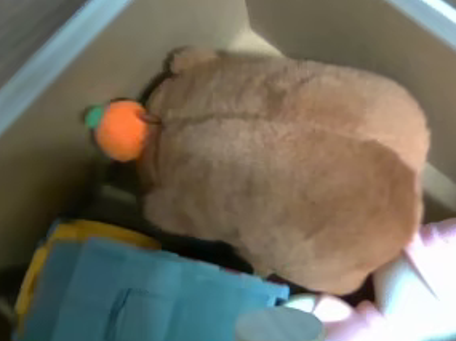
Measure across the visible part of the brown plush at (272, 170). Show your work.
Actual span ≈ 9.6 cm
Opposite edges: (144, 152), (419, 191)
Apparent span = √((419 - 144)² + (191 - 152)²) = 278 px
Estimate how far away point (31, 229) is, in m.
0.21
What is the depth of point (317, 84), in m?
0.16
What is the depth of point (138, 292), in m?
0.16
